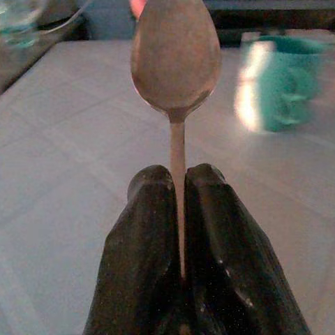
Q: What's the distance to the metal spoon at 176,59 from the camera position?
A: roughly 12 cm
Q: Looking at this photo, what's the depth of the point at 80,216?
A: roughly 22 cm
Q: Give the range difference of the point at 10,54 relative to the point at 191,57.
A: roughly 49 cm
